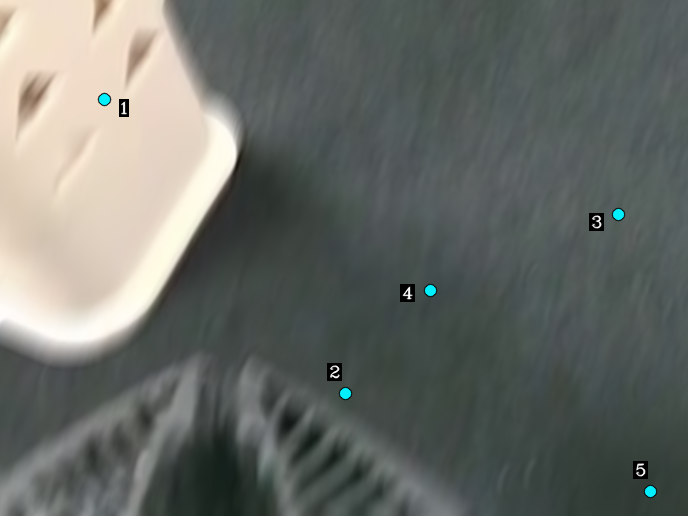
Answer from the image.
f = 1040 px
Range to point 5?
The camera sees point 5 at a depth of 172 millimeters.

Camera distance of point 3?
The range from the camera to point 3 is 196 millimeters.

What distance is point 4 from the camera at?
Point 4 has a depth from the camera of 198 millimeters.

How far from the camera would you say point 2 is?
Point 2 appears at a camera distance of 191 millimeters.

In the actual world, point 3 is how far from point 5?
Measured point to point, point 3 and point 5 are 52 millimeters apart.

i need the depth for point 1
Point 1 is at a depth of 188 millimeters.

